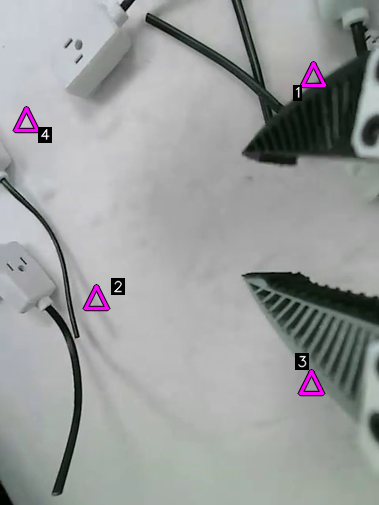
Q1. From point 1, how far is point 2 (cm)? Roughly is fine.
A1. 17 cm

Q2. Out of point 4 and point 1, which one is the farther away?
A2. Point 4

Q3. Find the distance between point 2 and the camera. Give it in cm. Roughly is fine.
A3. 23 cm

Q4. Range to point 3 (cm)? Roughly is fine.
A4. 21 cm

